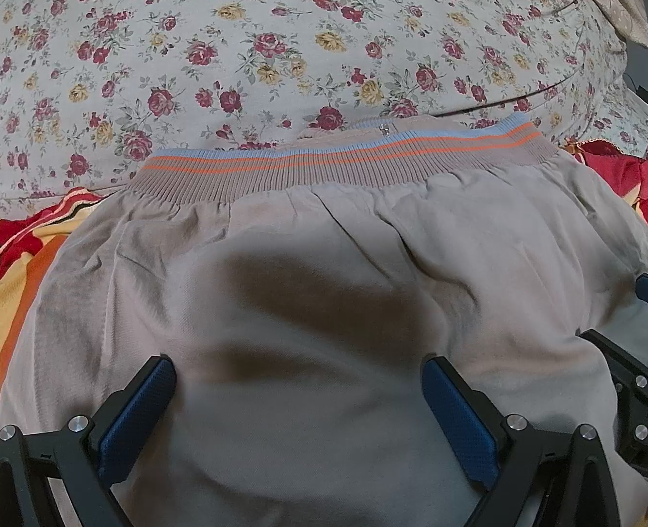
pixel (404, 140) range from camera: 7.0 inches.
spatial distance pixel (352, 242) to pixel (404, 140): 3.9 inches.
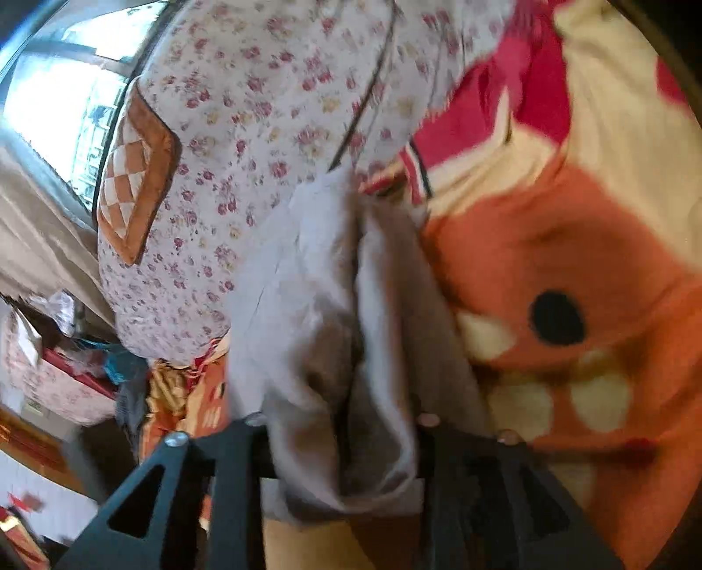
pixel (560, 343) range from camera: 3.3 inches.
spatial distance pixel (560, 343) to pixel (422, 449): 2.8 inches.
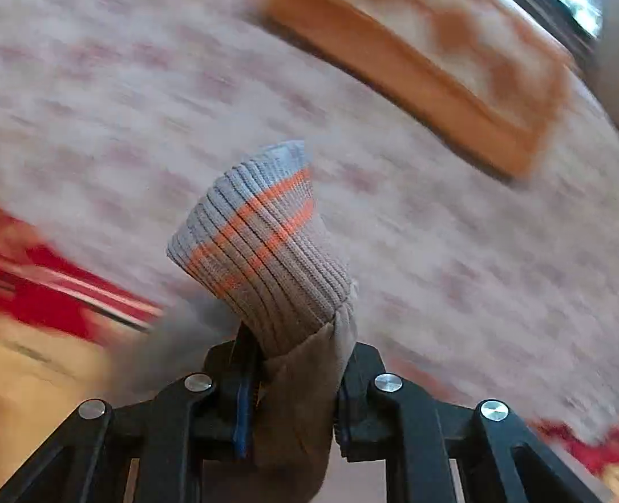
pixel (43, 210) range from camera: 10.9 inches.
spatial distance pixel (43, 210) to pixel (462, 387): 21.9 inches.
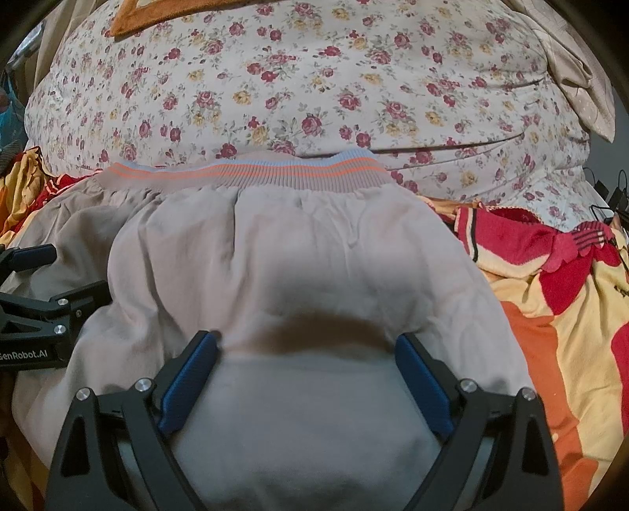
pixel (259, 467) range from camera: 2.5 inches.
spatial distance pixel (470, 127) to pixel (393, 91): 4.9 inches.
